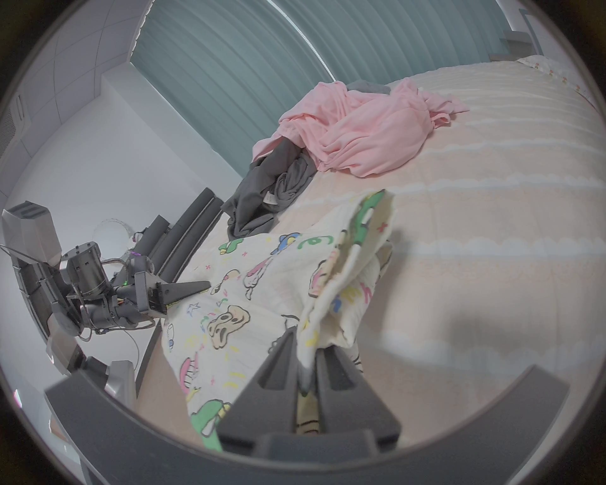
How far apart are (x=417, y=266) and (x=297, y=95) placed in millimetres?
1641

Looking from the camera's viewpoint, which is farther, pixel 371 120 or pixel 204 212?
pixel 204 212

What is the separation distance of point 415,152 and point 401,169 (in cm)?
3.4

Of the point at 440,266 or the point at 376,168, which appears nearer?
the point at 440,266

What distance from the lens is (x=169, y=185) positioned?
152.0 centimetres

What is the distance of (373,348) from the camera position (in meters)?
0.091

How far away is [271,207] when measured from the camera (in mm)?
300

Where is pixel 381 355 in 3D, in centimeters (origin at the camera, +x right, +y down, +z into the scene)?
(5.0, 7.1, 8.5)

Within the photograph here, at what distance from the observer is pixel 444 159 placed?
0.147 meters

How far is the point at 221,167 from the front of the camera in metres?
1.962

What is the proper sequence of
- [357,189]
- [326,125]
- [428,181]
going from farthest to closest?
[326,125]
[357,189]
[428,181]

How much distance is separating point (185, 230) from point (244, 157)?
3.762 feet

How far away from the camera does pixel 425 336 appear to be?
0.251 ft

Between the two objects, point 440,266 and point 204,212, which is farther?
point 204,212

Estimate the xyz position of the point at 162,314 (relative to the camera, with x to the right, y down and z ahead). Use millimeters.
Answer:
(-188, 97, 166)

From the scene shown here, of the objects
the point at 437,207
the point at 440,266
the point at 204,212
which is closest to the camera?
the point at 440,266

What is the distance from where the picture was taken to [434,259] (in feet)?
0.334

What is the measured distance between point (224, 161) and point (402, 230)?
246.4 centimetres

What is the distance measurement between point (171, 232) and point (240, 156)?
1239 millimetres

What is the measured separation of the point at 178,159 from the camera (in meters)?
1.528

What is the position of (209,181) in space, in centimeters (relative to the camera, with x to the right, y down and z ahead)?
(-119.3, -78.9, 184.9)

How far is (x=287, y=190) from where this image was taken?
0.302 m

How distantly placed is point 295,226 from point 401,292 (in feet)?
0.566
